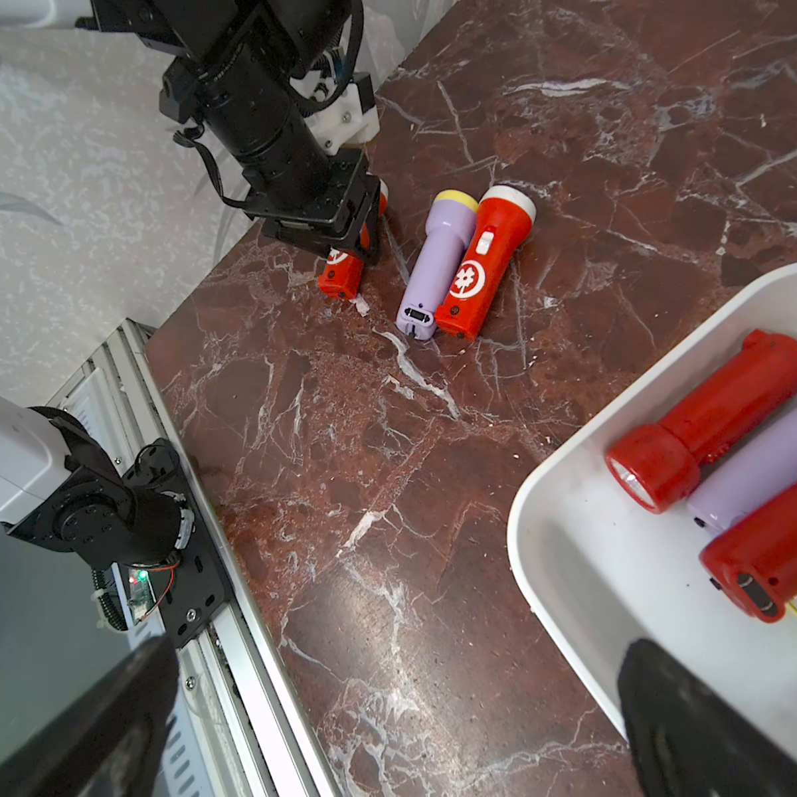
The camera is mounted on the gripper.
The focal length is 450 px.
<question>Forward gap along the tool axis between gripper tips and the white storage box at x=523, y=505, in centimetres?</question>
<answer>Roughly 14.7 centimetres</answer>
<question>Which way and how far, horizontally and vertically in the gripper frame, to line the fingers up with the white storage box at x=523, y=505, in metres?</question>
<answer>Right 0.074 metres / down 0.079 metres</answer>
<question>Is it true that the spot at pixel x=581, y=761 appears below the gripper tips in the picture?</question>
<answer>Yes</answer>
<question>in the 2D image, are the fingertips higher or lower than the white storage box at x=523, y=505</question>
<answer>Lower</answer>
